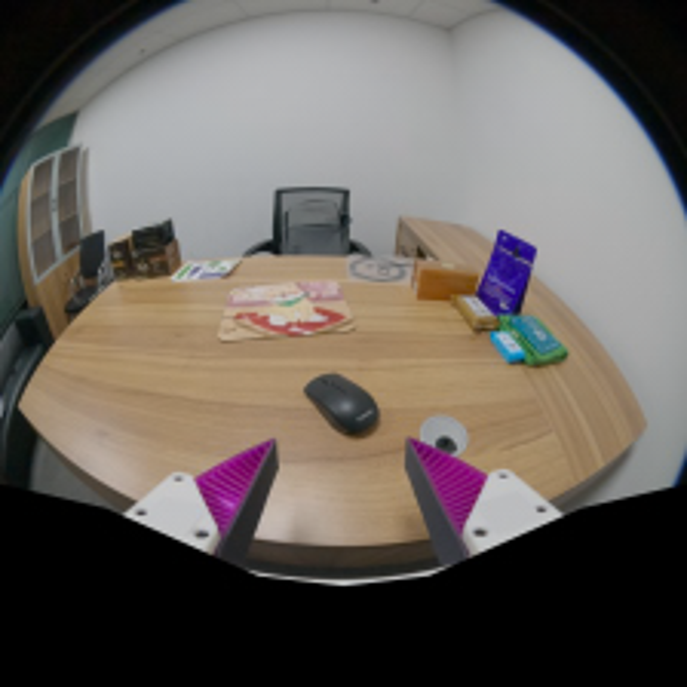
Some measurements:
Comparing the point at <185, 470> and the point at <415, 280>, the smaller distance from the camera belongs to the point at <185, 470>.
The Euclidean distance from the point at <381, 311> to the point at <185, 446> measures 44.0 cm.
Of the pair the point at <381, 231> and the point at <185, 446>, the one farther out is the point at <381, 231>.
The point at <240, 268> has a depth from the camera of 71.6 cm.
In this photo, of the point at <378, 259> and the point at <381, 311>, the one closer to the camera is the point at <381, 311>.
